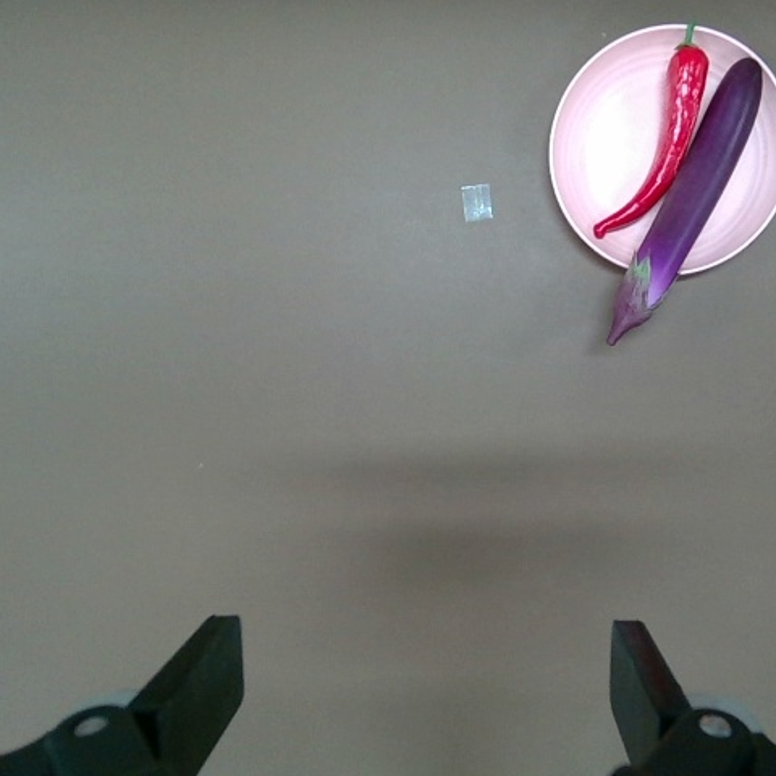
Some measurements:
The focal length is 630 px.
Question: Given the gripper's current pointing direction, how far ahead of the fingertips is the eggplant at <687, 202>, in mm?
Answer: about 345 mm

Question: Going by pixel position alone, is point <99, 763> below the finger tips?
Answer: yes

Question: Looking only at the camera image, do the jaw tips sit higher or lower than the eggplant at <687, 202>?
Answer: lower

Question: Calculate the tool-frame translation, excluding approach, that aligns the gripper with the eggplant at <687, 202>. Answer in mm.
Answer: 182 mm right, 184 mm up

